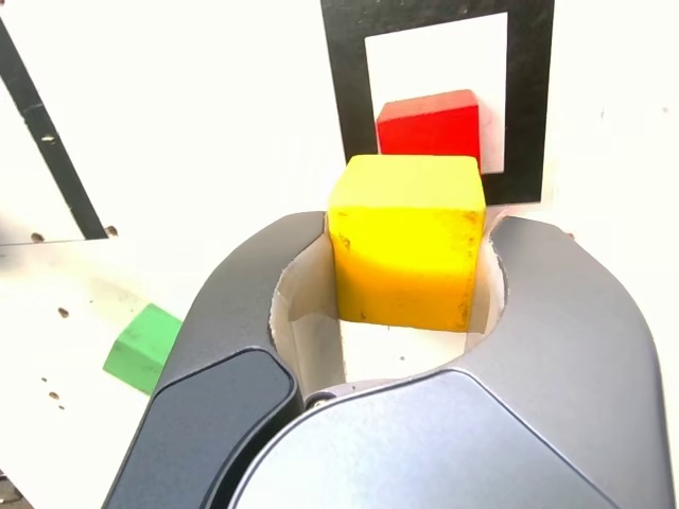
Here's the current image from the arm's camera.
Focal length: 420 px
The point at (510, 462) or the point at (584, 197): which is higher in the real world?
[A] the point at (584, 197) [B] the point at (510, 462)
B
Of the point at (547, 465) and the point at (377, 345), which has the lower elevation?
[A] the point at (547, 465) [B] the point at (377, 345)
B
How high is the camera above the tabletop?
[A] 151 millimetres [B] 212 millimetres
B
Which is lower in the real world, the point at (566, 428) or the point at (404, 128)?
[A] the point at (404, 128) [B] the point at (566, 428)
A
